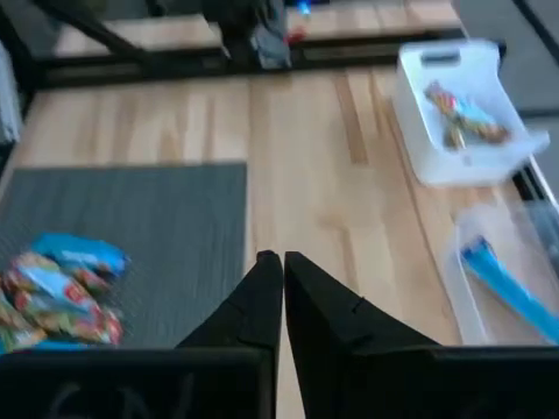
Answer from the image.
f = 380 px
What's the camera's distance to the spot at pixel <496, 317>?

42.9 centimeters

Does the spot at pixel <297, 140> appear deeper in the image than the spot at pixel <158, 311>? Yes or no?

Yes

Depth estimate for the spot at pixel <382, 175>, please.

53.4 centimeters

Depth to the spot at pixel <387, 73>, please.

64.4 centimeters

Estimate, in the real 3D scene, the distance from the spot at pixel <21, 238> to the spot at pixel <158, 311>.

22.4 centimeters

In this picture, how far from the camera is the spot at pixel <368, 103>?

60.8 centimeters

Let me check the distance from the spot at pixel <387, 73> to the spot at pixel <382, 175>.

21.4 centimeters

